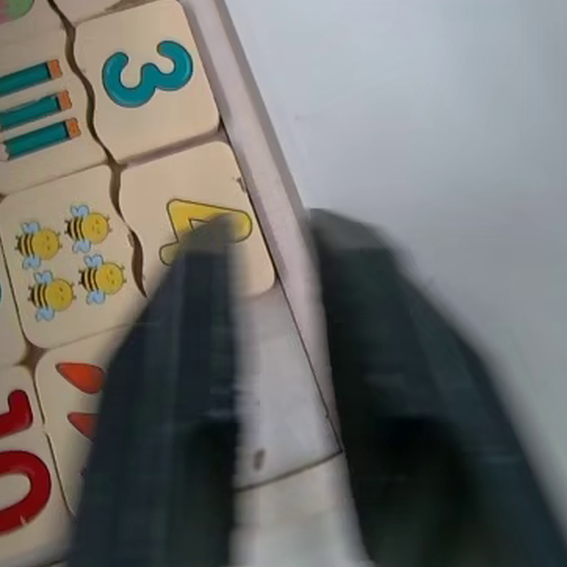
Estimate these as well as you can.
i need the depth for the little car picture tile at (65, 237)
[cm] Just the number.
13.3
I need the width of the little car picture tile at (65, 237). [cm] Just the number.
2.7
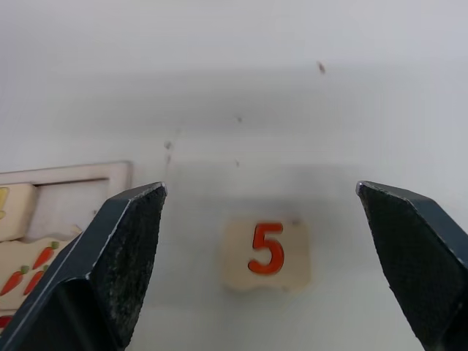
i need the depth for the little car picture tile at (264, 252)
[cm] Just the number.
12.3
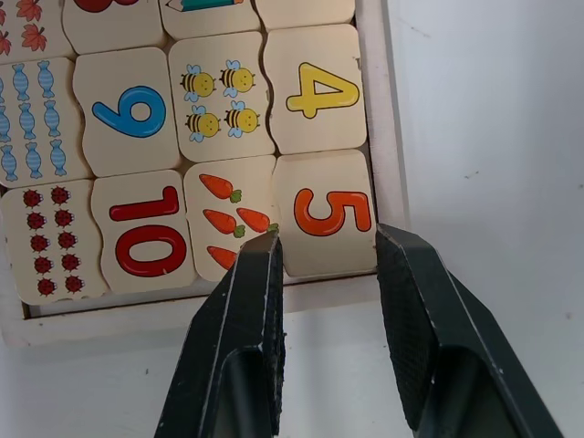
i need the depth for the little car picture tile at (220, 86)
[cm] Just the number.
10.1
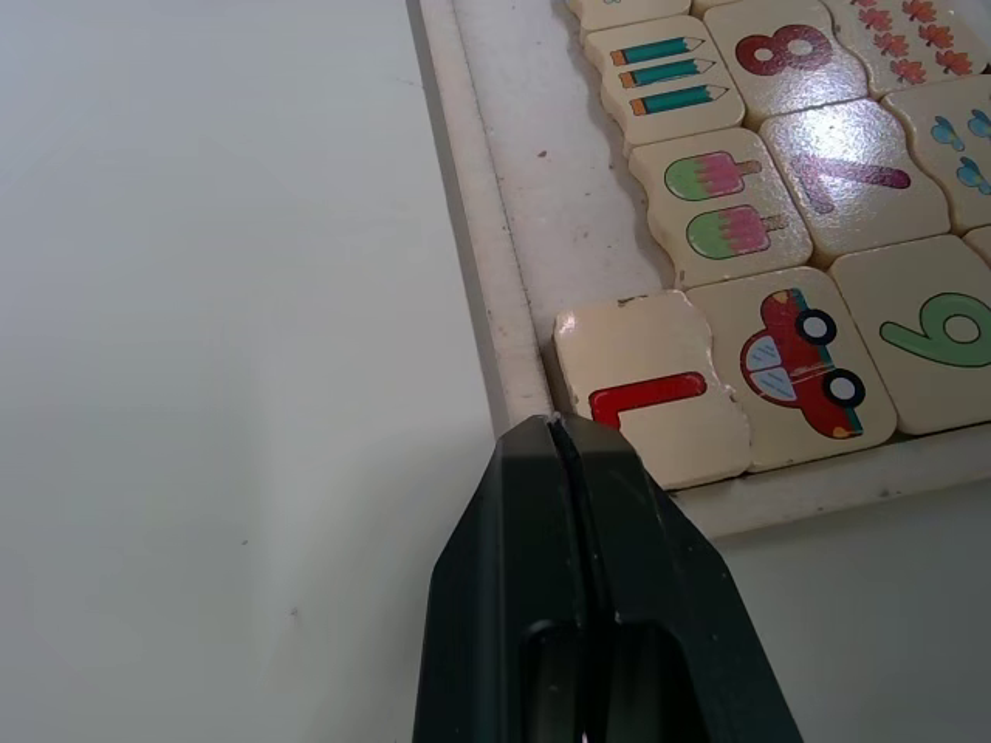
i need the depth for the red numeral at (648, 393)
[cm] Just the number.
10.8
